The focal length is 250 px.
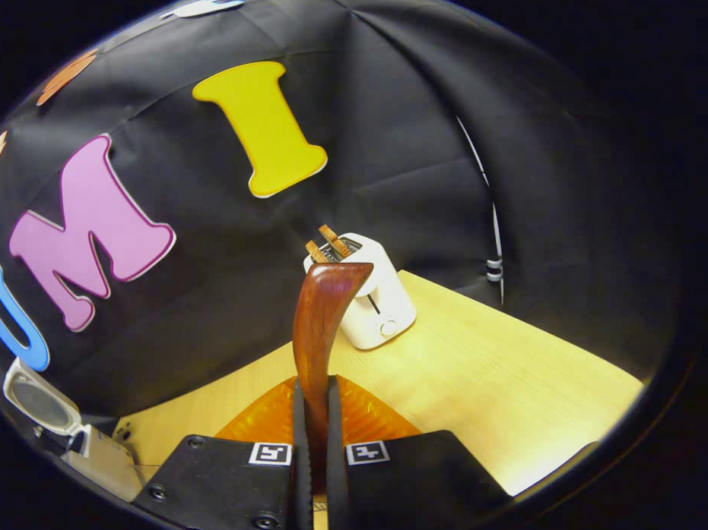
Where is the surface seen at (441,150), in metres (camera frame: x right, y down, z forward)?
(0.190, -0.262, 0.424)

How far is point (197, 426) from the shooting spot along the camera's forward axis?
320mm

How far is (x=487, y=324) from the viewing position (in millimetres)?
315

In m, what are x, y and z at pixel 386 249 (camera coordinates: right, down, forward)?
(0.073, -0.039, 0.533)

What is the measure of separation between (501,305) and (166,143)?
33.37 inches

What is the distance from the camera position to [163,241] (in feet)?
1.018

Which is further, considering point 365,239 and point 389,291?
point 365,239

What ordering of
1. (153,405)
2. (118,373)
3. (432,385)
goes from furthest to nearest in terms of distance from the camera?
1. (153,405)
2. (118,373)
3. (432,385)

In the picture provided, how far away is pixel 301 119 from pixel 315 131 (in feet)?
0.126

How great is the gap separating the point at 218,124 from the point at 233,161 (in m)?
0.084

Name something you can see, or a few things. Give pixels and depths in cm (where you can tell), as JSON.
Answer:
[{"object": "spoon handle", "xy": [322, 327], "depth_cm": 10.3}, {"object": "toaster", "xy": [371, 297], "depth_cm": 33.9}, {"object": "table", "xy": [504, 373]}]

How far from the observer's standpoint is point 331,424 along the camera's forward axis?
0.082m

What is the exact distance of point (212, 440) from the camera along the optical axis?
0.170 ft

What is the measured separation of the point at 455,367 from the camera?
0.275 m

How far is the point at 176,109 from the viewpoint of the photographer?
240 millimetres

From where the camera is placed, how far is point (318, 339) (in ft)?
0.339

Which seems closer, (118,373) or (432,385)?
(432,385)

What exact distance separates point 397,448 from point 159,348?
21.34 inches
